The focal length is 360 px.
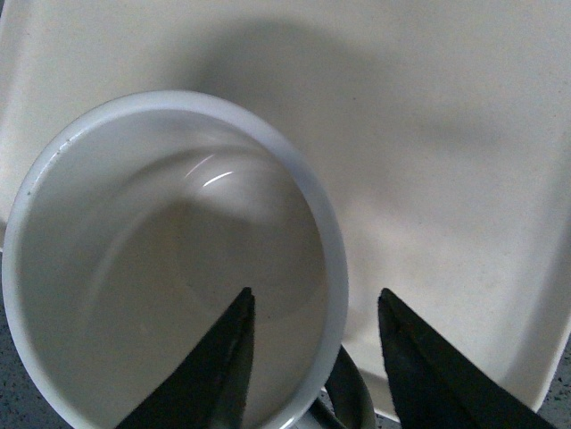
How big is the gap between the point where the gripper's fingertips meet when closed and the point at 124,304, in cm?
6.8

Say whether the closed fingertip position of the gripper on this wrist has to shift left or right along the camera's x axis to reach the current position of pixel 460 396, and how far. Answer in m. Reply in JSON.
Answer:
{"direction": "right", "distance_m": 0.023}

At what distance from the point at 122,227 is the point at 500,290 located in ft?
0.495

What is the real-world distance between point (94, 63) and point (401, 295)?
0.197 meters

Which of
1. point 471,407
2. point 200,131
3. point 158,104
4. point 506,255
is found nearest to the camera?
point 471,407

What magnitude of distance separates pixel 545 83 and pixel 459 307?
0.099m

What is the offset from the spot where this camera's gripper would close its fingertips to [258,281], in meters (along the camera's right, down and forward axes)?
(-0.020, 0.006, 0.061)

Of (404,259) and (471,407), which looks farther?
(404,259)

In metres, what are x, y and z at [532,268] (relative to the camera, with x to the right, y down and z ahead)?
(0.101, 0.020, 0.145)

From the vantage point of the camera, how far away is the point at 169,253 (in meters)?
0.160

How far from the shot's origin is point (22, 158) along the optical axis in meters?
0.200

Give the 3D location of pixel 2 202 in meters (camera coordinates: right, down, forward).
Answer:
(-0.163, -0.009, 0.202)

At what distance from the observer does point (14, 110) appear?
0.200 metres

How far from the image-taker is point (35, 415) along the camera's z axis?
194mm

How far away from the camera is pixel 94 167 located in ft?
0.345

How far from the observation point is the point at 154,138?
0.108m

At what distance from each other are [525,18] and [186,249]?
0.584 feet

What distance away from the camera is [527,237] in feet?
0.477

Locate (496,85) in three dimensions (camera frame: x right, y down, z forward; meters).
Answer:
(0.089, -0.056, 0.149)

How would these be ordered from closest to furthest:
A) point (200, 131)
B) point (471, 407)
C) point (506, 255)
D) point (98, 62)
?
1. point (471, 407)
2. point (200, 131)
3. point (506, 255)
4. point (98, 62)

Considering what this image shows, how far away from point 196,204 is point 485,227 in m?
0.127

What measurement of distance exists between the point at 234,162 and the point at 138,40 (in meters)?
0.091

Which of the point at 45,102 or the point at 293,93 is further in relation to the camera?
the point at 45,102

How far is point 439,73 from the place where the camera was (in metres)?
0.154

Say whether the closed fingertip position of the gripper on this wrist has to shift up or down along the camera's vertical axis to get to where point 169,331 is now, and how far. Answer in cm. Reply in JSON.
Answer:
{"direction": "down", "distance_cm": 2.1}

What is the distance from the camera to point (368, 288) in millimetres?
157
